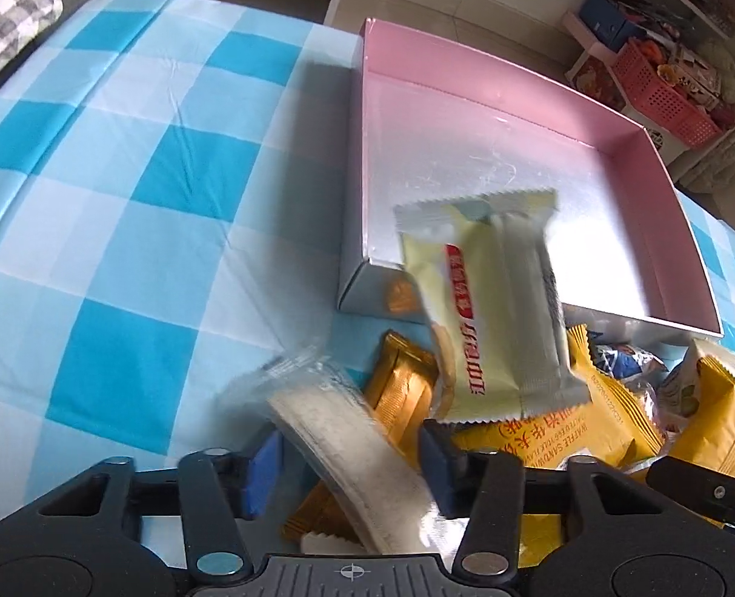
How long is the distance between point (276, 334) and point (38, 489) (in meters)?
0.122

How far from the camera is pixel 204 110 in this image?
0.760ft

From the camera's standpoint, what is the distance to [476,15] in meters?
1.045

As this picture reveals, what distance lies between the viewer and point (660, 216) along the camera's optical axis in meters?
0.296

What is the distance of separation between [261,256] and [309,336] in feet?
0.145

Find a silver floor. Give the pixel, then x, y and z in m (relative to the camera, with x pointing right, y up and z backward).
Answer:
(481,145), at (0.078, 0.105, -0.292)

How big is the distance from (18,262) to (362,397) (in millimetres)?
171

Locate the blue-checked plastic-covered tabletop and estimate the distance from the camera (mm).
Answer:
(123, 194), 195 mm

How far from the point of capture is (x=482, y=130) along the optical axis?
29.9 centimetres

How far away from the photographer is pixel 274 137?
238 millimetres

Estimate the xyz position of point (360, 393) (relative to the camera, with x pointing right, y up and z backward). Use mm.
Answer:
(-3, -40, -186)

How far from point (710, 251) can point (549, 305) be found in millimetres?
360

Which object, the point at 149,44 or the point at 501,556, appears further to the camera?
the point at 149,44

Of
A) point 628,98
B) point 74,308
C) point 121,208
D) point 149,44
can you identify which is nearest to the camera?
point 74,308

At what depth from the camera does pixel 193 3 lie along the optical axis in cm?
27.4

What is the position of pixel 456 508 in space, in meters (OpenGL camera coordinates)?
(0.021, -0.049, -0.097)

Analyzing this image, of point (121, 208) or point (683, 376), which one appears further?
point (683, 376)

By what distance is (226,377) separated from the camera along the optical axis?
17.6 centimetres

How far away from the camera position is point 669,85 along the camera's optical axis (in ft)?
2.446

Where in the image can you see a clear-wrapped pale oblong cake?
(353, 449)
